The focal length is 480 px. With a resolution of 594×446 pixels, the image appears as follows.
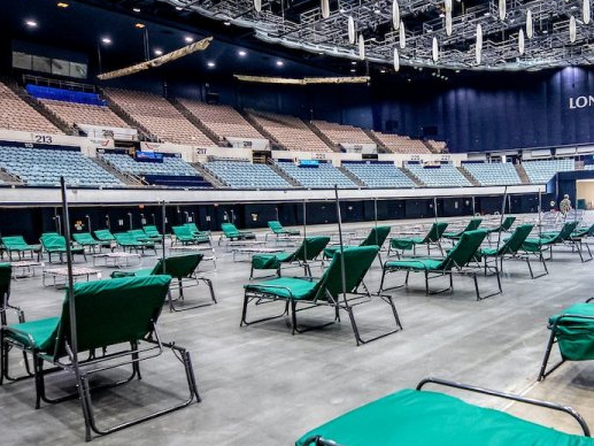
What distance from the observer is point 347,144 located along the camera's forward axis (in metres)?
31.9

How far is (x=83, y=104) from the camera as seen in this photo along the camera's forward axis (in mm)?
25293

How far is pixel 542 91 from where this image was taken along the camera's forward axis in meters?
30.7

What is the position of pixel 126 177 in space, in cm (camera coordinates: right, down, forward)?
(-642, -169, 2026)

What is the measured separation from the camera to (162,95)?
30002mm

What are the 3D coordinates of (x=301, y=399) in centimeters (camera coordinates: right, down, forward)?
(4, 104, 281)

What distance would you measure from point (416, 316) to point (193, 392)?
8.48ft

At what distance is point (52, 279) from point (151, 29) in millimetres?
14692

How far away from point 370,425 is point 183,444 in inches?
48.9

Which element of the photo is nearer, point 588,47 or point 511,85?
point 588,47

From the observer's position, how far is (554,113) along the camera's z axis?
30.3m

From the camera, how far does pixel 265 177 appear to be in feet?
79.6

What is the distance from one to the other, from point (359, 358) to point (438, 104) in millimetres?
34316

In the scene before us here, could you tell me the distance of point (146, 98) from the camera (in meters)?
28.6

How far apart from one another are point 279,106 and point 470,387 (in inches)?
1328

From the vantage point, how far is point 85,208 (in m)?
18.2

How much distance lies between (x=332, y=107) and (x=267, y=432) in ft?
117

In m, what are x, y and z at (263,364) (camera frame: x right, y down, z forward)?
(-0.23, 1.04, 3.56)

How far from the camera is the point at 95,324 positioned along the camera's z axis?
2.97 metres

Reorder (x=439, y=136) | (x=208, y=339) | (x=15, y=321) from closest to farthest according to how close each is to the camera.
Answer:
(x=208, y=339) → (x=15, y=321) → (x=439, y=136)

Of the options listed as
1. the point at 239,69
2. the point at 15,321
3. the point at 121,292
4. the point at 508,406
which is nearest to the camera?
the point at 508,406

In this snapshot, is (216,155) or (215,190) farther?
(216,155)

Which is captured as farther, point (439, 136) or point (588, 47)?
point (439, 136)
